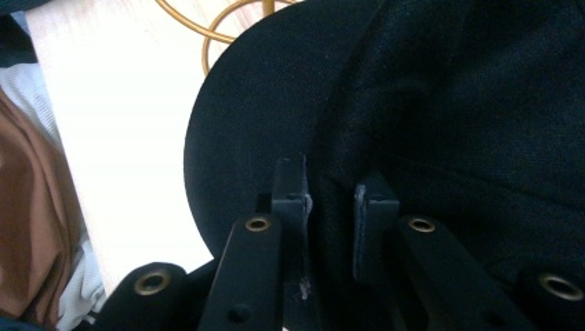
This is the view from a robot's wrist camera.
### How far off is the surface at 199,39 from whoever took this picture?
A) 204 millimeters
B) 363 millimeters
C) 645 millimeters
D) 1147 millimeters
B

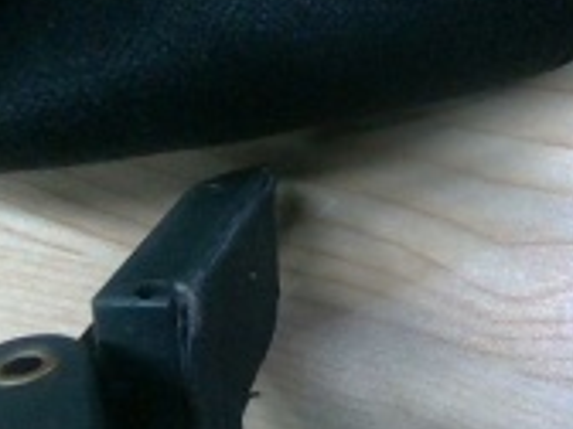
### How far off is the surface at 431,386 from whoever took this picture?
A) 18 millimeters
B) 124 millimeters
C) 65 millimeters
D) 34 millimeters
B

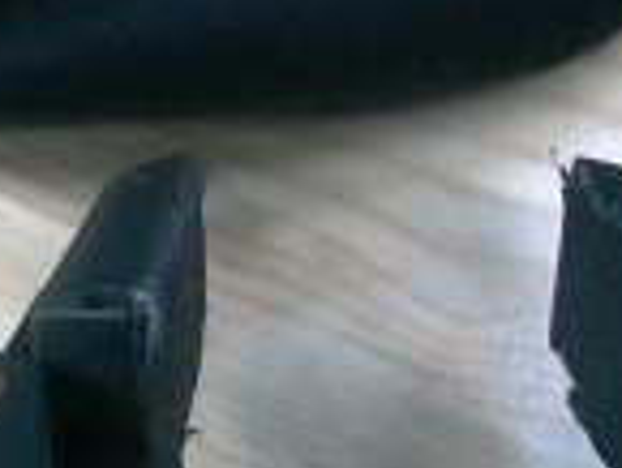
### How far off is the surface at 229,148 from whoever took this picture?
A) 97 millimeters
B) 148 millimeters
B

